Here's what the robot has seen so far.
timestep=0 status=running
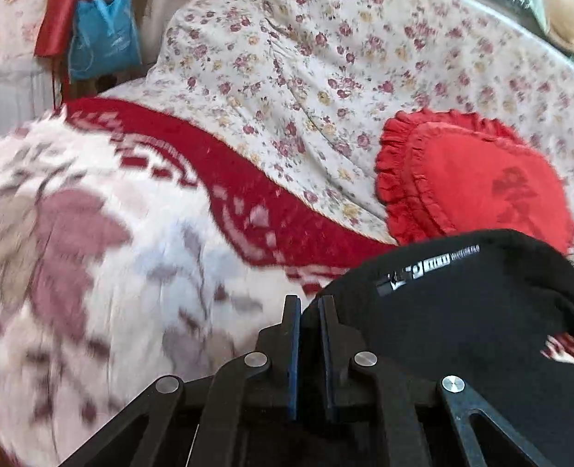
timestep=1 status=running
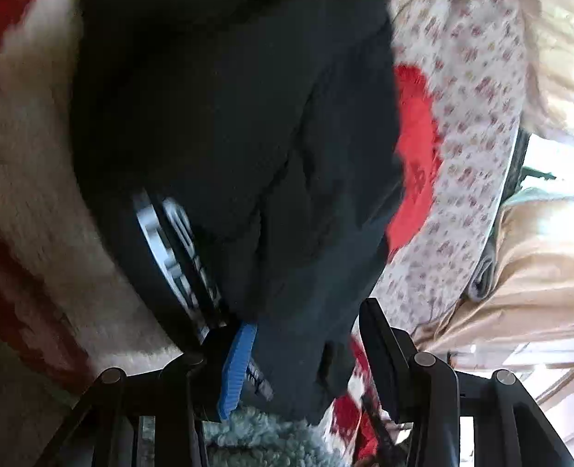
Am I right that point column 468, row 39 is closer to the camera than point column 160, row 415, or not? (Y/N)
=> N
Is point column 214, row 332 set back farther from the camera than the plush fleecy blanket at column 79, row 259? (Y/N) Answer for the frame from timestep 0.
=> Y
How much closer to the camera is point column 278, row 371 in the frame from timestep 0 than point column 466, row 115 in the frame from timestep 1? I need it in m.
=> 0.476
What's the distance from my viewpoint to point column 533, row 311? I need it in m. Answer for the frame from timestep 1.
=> 1.001
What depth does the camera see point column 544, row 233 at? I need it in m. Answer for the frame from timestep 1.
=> 0.819
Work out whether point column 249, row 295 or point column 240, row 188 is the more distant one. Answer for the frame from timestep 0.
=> point column 240, row 188
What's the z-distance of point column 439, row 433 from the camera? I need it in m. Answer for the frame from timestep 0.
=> 0.052
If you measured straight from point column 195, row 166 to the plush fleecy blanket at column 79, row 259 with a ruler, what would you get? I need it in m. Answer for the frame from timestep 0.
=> 0.172
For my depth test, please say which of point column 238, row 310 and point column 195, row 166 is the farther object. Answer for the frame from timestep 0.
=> point column 195, row 166
